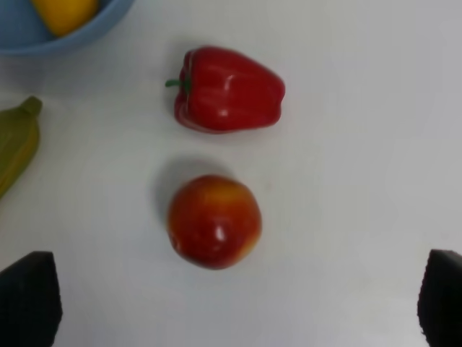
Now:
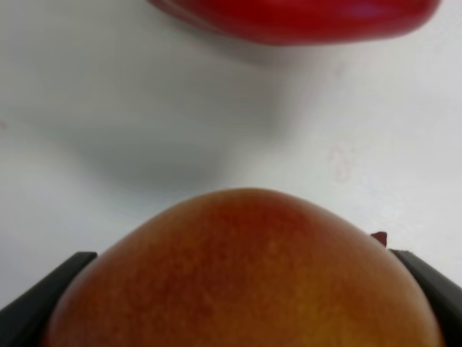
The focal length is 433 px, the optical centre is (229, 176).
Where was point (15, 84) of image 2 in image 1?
[131, 157]
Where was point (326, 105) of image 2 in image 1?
[260, 155]
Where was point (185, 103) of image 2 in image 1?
[201, 159]
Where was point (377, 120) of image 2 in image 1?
[282, 160]
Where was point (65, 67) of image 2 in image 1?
[151, 149]
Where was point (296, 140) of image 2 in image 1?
[249, 171]
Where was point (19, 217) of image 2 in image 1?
[128, 217]
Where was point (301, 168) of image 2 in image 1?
[253, 183]
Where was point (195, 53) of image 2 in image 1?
[204, 139]
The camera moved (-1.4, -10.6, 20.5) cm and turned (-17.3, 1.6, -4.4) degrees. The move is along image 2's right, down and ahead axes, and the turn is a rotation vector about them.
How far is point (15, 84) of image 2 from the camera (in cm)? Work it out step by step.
Match in image 1: (131, 157)
Lens distortion: small
With the camera's turn undone = (131, 157) rotated by (17.3, -1.6, 4.4) degrees = (118, 11)
Parallax in x = 118 − 15 = 103 px
Pixels from centre = 118 − 229 = -111 px
Depth = (focal length × move right − pixels from centre × move ahead) / parallax = (433 × (-1.4) − (-111) × 20.5) / 103 = (-606.2 − (-2275.5)) / 103 = 1669.3 / 103 = 16.2 cm
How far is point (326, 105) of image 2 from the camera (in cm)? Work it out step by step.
Match in image 1: (260, 155)
Lens distortion: small
With the camera's turn undone = (260, 155) rotated by (17.3, -1.6, 4.4) degrees = (256, 20)
Parallax in y = 20 − 105 = -85 px
Pixels from centre = 20 − 176 = -156 px
Depth = (focal length × move down − pixels from centre × move ahead) / parallax = (433 × (-10.6) − (-156) × 20.5) / (-85) = (-4589.8 − (-3198)) / (-85) = -1391.8 / (-85) = 16.4 cm
